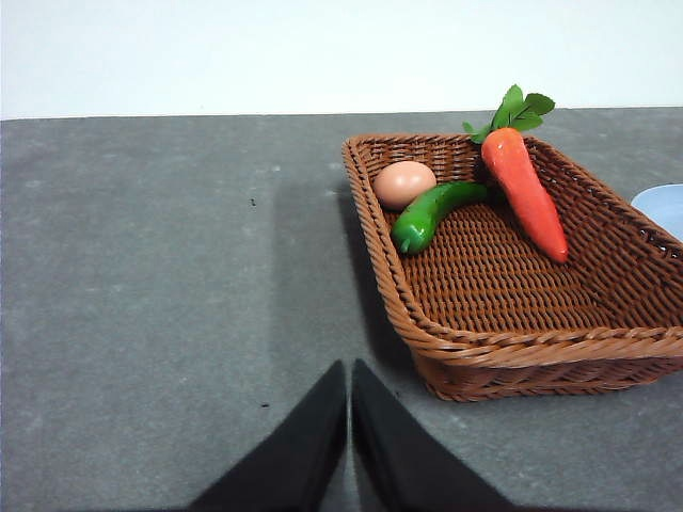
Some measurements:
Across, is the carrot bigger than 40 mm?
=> no
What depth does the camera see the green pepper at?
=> 383 mm
